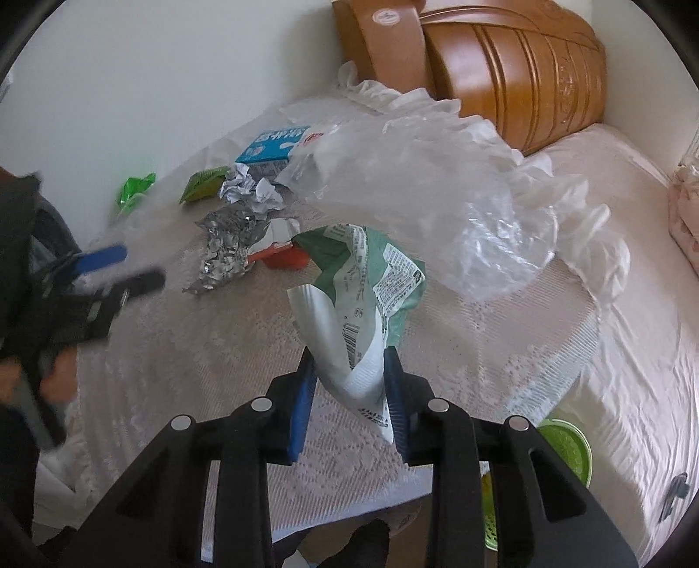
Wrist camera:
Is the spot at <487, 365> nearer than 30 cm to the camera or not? Yes.
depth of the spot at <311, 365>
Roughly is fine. About 11 cm.
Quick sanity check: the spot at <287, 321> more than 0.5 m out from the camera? No.
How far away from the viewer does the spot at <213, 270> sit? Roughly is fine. About 25 cm.
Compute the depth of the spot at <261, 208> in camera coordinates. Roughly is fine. About 24 cm.
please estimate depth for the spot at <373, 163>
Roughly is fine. About 22 cm.
